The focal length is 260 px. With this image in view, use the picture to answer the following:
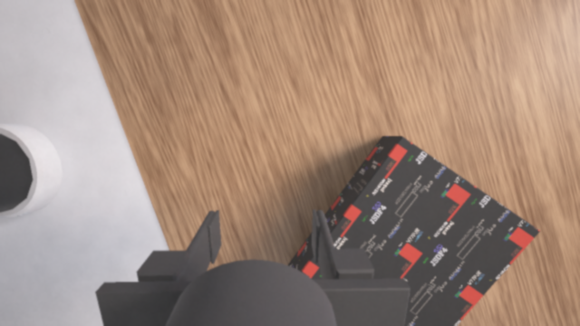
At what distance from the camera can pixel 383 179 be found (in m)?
0.184

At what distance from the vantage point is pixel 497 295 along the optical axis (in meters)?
0.238

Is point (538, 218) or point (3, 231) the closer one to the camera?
point (538, 218)

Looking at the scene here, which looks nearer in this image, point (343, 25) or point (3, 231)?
point (343, 25)

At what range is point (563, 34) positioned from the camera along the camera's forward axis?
0.695 feet

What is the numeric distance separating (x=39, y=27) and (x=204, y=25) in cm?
16.0

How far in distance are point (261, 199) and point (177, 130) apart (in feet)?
0.334

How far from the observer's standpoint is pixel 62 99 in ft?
0.830

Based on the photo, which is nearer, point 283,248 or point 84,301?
point 283,248

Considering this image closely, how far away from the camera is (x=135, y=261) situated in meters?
0.265

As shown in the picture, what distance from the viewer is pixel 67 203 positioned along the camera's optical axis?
0.264m

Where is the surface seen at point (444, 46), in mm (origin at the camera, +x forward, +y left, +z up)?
(220, -129, 97)

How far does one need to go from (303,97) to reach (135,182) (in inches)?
7.13

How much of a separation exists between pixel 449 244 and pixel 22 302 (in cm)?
42.1

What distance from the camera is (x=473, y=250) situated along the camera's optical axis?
7.26 inches

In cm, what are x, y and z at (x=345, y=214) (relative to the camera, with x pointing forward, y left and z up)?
(18.9, -4.0, -3.7)

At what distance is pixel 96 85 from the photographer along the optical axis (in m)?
0.249
